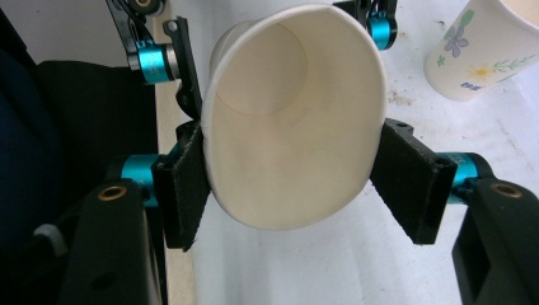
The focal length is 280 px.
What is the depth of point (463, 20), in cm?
19.8
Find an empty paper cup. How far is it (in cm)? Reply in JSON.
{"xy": [295, 120], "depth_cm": 15.1}
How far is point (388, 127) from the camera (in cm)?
9.6
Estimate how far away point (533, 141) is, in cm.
23.0
